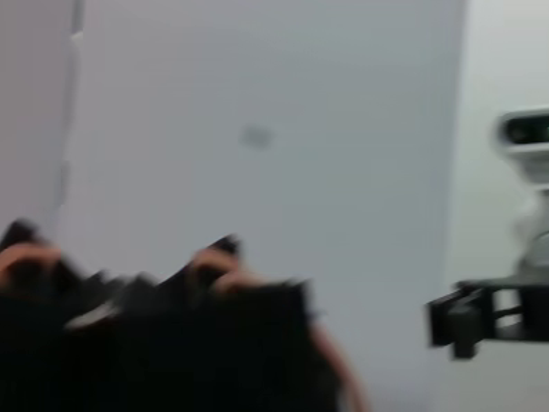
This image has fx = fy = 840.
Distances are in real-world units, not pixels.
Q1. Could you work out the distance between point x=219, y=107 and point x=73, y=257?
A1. Looks like 22.1 centimetres.

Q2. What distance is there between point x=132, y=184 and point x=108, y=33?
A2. It's about 16.1 centimetres.

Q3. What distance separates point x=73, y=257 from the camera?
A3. It's roughly 90.6 centimetres from the lens.

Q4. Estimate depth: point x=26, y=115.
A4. It's roughly 87.6 centimetres from the lens.

